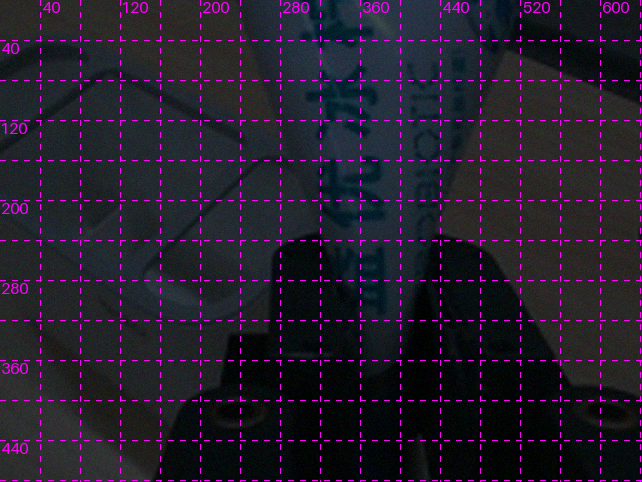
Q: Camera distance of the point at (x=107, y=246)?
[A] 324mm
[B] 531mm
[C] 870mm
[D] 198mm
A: [A]
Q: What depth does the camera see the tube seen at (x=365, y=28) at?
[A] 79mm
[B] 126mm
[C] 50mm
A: [A]
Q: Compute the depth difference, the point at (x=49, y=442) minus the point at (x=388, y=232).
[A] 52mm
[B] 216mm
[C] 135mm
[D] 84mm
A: [B]
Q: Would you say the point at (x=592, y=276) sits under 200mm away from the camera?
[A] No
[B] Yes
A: [A]
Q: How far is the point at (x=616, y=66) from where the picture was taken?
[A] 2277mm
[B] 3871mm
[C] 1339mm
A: [C]
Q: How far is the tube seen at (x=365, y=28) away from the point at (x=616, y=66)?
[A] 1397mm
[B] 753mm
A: [A]
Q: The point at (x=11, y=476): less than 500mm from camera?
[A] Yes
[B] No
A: [A]
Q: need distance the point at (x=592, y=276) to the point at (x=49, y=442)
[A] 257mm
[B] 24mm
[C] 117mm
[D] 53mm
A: [A]
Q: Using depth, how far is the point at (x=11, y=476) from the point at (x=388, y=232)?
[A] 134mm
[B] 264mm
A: [B]
